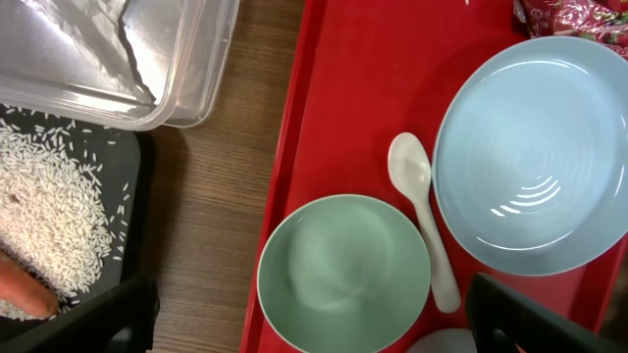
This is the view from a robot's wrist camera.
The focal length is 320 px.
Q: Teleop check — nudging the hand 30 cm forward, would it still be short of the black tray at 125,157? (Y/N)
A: N
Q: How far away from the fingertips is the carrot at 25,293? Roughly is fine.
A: 26 cm
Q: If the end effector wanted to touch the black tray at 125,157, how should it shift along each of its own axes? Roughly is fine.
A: Left: 14 cm, down: 2 cm, forward: 15 cm
